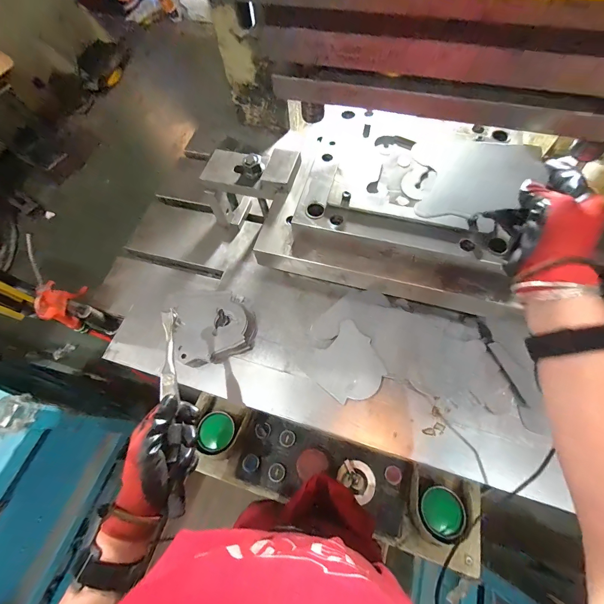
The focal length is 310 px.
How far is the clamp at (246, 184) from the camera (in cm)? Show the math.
Edge pixels: (199, 176), (295, 176)
Physical span ≈ 19.7 cm
Span in the image = 295 - 199 = 96 px
Distance = focal length × physical span / span in the image = 310 × 19.7 / 96 = 63.6 cm
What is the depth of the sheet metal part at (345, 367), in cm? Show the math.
Edge pixels: (316, 348), (367, 399)
Physical span ≈ 12.9 cm
Span in the image = √((367 - 316)² + (399 - 348)²) = 72 px
Distance = focal length × physical span / span in the image = 310 × 12.9 / 72 = 55.5 cm
